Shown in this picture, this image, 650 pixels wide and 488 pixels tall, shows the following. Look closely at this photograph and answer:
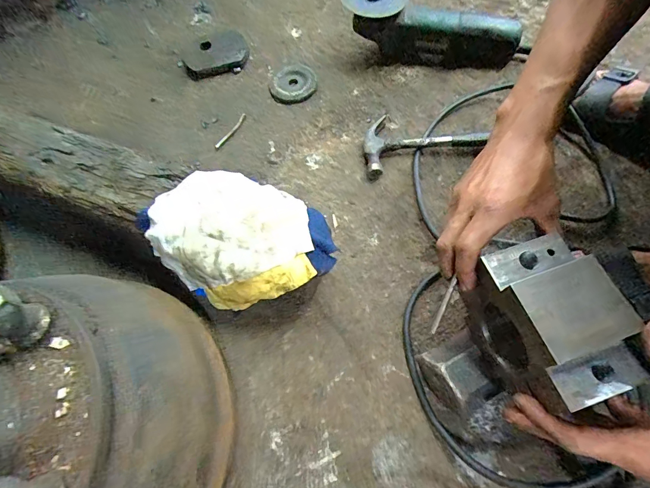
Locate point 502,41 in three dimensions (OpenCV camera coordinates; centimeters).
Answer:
(28.8, -32.9, 59.4)

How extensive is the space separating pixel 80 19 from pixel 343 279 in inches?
27.95

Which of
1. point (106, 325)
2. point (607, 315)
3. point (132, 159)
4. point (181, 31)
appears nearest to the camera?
point (607, 315)

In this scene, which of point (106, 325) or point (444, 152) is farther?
point (444, 152)

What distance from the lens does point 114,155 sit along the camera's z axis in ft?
1.49

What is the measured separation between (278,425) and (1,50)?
0.84 meters

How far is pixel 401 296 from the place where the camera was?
47.5 centimetres

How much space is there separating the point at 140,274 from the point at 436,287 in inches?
15.62

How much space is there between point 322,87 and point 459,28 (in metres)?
0.24

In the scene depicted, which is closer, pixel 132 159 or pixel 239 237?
pixel 239 237

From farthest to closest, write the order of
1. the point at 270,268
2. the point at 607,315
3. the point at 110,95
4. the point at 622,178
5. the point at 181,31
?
the point at 181,31
the point at 110,95
the point at 622,178
the point at 270,268
the point at 607,315

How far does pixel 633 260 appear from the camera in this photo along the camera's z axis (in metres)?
0.42

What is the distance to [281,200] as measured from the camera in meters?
0.42

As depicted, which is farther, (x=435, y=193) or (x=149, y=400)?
(x=435, y=193)

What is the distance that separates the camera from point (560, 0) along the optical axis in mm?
327

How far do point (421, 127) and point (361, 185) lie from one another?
143mm

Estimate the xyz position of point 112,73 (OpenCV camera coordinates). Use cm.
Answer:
(-39.3, -31.5, 67.6)

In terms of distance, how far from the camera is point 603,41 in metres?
0.32

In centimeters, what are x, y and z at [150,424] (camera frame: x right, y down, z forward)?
(-13.7, 14.1, 28.7)

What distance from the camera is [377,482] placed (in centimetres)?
38.6

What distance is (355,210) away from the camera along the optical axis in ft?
1.72

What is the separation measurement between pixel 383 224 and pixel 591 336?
0.29 metres

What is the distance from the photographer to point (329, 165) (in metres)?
0.56
